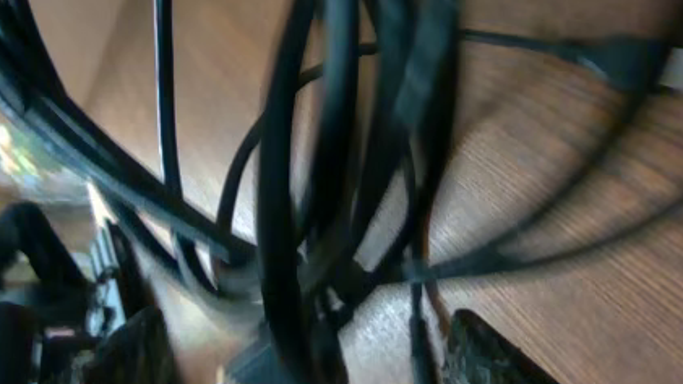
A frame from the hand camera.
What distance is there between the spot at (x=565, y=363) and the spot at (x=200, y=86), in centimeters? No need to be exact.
About 42 cm.
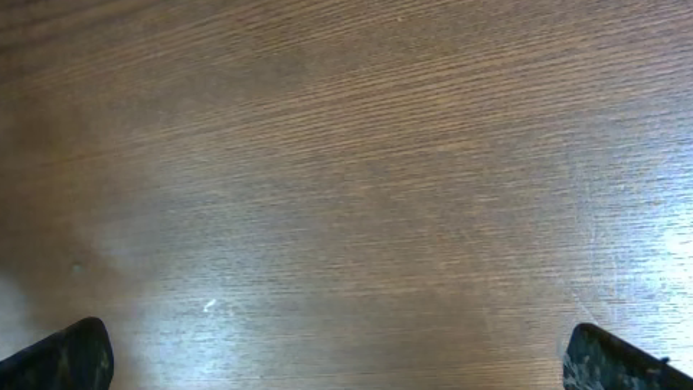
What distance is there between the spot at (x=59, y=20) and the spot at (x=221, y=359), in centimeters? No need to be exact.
About 23 cm.
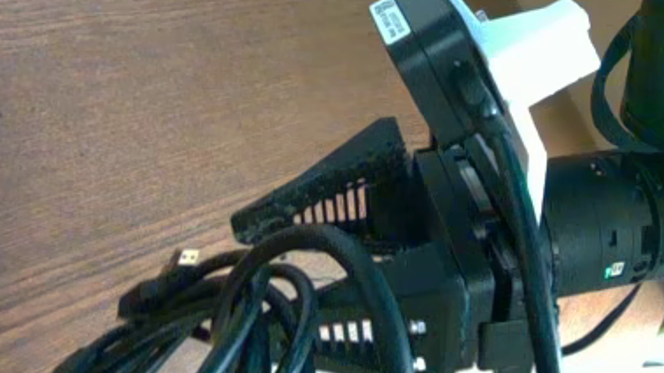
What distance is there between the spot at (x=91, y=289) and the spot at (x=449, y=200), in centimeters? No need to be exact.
About 25 cm.
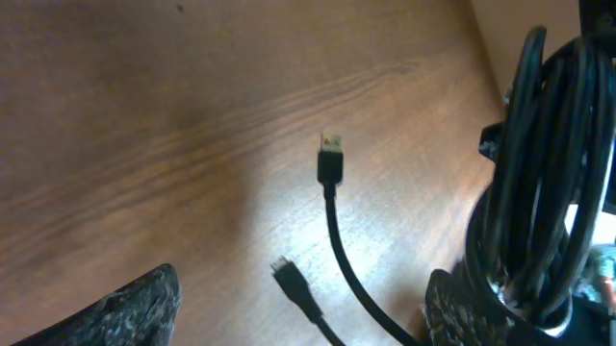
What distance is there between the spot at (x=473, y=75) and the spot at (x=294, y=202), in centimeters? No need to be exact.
About 57 cm.
